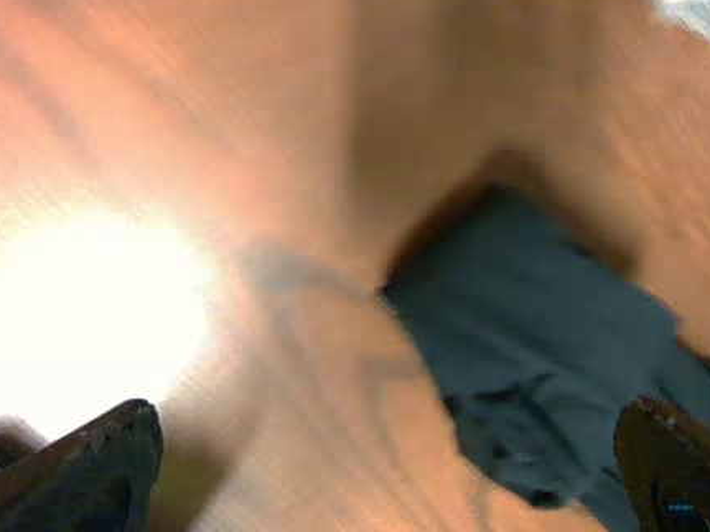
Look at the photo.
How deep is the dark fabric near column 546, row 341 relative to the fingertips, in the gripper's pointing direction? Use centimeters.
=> About 17.5 centimeters along the axis.
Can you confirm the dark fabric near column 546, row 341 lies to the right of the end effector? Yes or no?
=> yes
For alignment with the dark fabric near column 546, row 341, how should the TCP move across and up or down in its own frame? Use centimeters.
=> You'd move 8.8 centimeters right and 11.5 centimeters down.
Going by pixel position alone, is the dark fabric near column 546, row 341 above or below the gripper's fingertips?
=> The dark fabric near column 546, row 341 appears above the gripper's fingertips in the picture.
